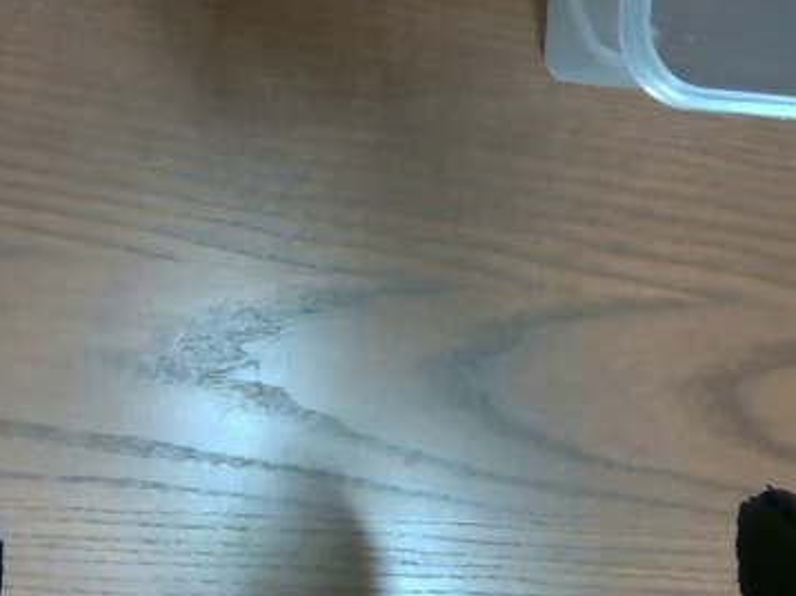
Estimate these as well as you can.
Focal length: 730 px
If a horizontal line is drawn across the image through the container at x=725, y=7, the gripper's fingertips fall below it.
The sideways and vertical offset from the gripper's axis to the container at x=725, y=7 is 12.3 centimeters to the right and 4.3 centimeters up.
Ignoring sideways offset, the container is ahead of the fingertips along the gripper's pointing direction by 21.0 centimeters.
